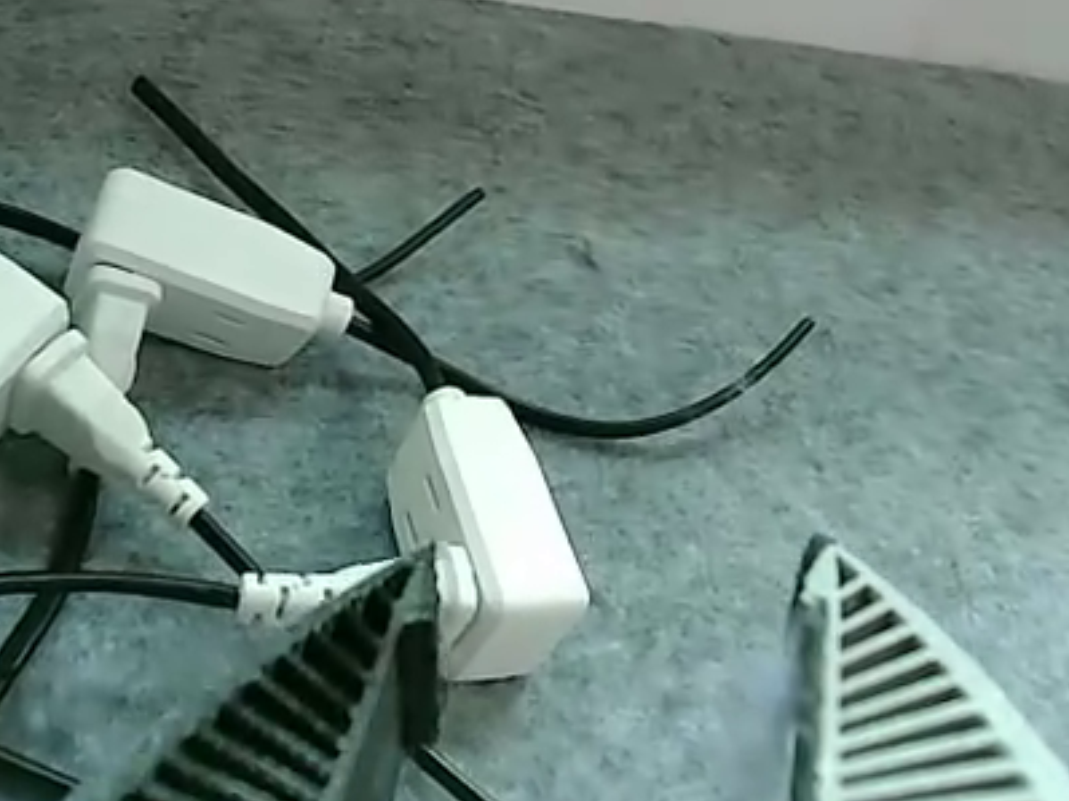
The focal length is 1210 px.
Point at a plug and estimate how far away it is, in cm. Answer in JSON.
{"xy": [467, 486], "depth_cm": 28.1}
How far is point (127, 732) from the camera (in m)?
0.248
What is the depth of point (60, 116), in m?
0.388
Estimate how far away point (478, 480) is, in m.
0.283
